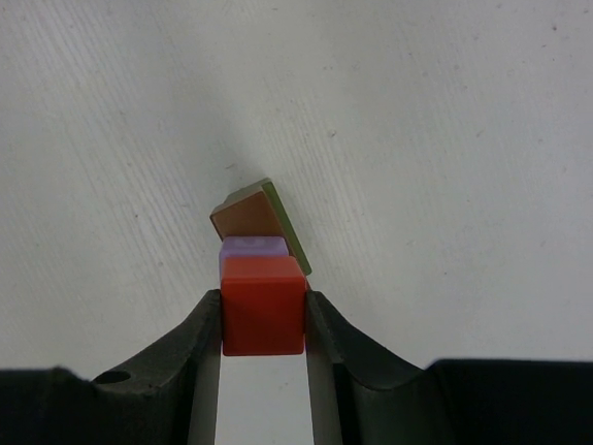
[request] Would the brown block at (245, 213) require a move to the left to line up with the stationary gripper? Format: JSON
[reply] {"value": false}
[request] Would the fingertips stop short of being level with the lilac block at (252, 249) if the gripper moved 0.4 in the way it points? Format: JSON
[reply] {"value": true}
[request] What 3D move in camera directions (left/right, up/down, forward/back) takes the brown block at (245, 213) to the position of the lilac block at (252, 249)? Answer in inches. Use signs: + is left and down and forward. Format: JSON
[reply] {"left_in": -0.2, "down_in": 0.7, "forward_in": -1.0}
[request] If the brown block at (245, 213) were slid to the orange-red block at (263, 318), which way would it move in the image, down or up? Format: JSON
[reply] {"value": "down"}
